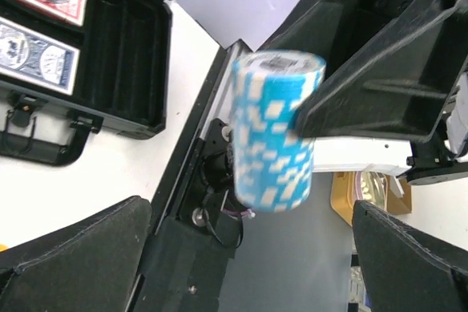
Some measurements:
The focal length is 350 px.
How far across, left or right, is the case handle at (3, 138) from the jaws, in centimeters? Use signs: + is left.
26.0

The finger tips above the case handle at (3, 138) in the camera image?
no

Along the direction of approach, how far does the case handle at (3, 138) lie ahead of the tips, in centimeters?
16.0

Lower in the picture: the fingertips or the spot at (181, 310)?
the spot at (181, 310)

